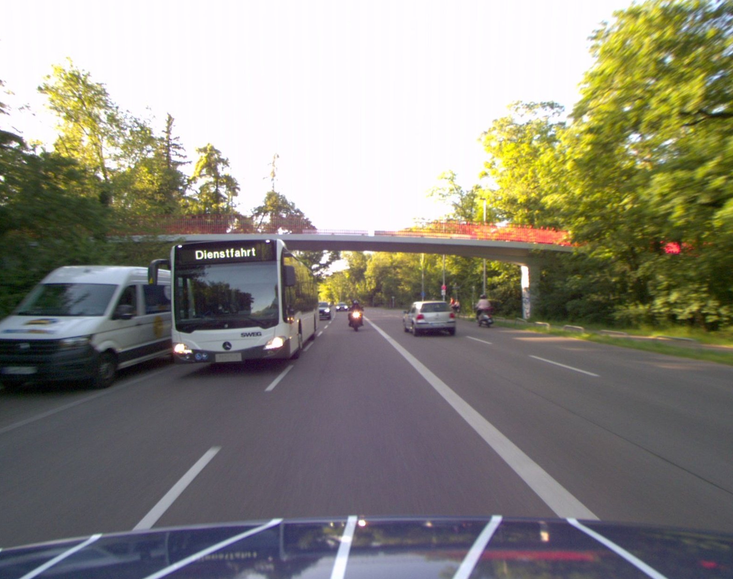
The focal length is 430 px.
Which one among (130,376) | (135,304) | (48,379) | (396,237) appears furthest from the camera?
(396,237)

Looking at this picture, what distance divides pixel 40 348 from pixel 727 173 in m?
14.9

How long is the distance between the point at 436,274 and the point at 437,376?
5818 centimetres

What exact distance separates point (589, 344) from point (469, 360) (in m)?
5.29

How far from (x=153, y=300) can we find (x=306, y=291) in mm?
5104

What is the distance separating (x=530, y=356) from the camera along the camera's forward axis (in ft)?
37.2

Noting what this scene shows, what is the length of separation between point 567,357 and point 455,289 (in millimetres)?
49569

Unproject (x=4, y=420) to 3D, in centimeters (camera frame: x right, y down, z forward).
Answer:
(-568, 205, 644)

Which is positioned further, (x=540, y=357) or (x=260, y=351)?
(x=540, y=357)

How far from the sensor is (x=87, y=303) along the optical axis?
9.49 metres

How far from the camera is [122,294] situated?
892cm

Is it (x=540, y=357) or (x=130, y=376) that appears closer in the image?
(x=130, y=376)

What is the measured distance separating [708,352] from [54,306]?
55.6 feet

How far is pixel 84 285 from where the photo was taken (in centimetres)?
880

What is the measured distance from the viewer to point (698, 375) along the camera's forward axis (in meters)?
8.36

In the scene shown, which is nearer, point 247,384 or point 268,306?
point 247,384

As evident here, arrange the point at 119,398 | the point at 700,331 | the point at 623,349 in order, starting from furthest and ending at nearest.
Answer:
1. the point at 700,331
2. the point at 623,349
3. the point at 119,398

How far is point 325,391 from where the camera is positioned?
7772 mm

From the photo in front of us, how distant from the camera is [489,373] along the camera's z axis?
29.7ft

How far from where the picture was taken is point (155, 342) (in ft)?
33.6

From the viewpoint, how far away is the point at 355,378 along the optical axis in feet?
29.8

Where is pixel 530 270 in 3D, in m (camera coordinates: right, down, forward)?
(11.76, -1.35, 31.20)

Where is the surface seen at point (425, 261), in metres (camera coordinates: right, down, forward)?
(9.77, -4.57, 72.07)
